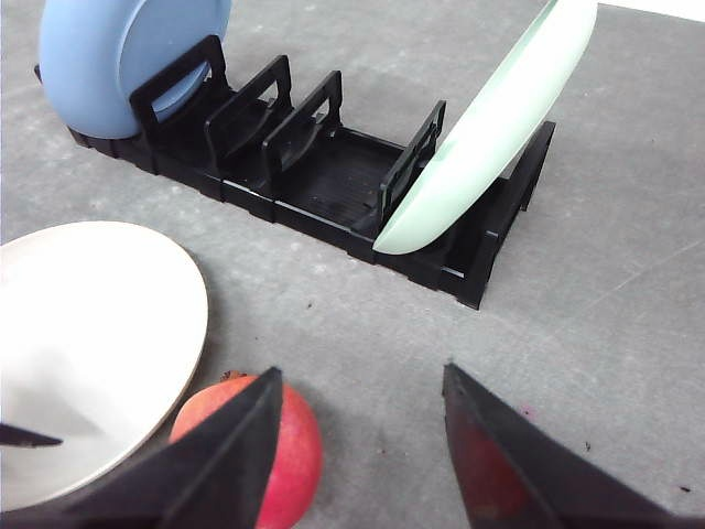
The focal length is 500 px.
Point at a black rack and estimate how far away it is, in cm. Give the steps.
Pixel: (306, 173)
Endpoints: (277, 222), (339, 71)
Span in the image = √((339 - 277)² + (222 - 71)²) = 163 px
True span ≈ 13.0 cm
Depth = focal length · true span / span in the image = 500 · 13.0 / 163 = 39.9 cm
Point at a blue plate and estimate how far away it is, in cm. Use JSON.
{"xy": [104, 46], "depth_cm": 33.3}
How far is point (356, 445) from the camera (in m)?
0.296
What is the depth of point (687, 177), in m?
0.422
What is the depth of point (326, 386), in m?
0.319
